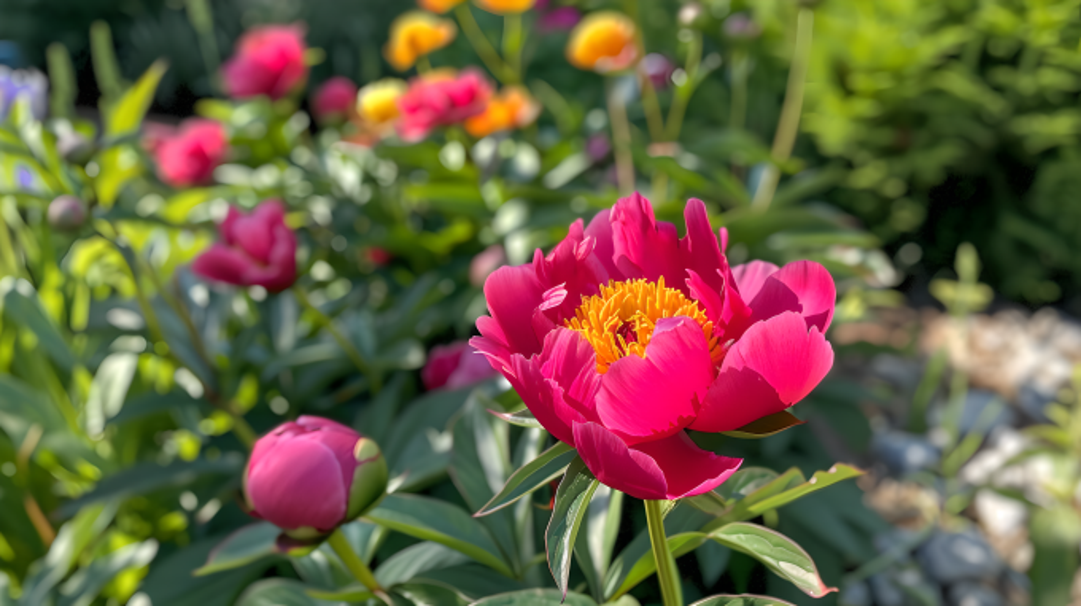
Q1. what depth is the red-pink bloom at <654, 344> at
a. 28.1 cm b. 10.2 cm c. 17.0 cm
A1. a

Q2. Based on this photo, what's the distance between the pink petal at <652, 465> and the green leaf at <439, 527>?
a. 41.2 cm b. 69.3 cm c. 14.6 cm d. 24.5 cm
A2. c

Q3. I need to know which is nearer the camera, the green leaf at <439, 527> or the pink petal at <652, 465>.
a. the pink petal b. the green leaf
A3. a

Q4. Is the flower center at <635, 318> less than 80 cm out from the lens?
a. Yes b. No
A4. a

